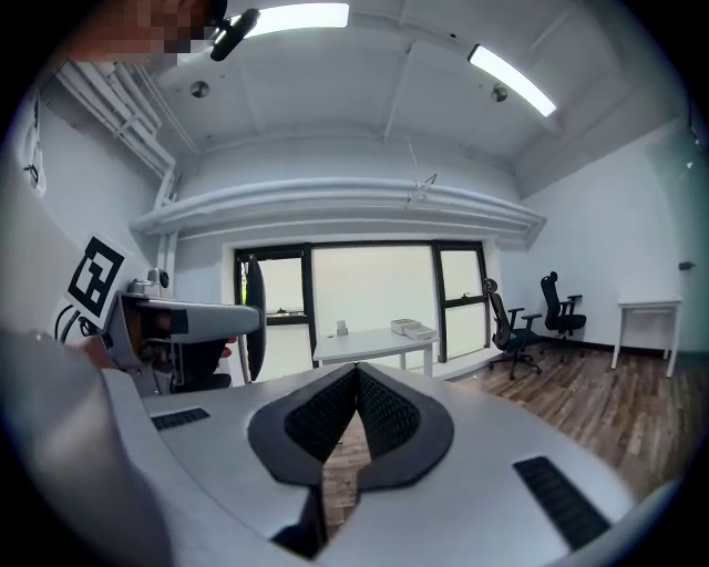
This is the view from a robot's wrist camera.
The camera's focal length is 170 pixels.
Input: In this picture, how far from the camera is the spot at pixel (428, 239) (meters)? Round it. Answer in JSON.
Output: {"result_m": 2.2}
Input: What's the additional depth of the spot at pixel (382, 261) compared with the spot at pixel (366, 200) (meters)? Round it. Answer in JSON.
Output: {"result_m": 0.6}
Input: How far back from the lens is the spot at pixel (296, 332) (meters)? Round it. Answer in JSON.
Output: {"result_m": 1.8}
Input: please estimate depth for the spot at pixel (235, 199)
Report lengths in meters. Round it. Answer in JSON.
Output: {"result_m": 1.1}
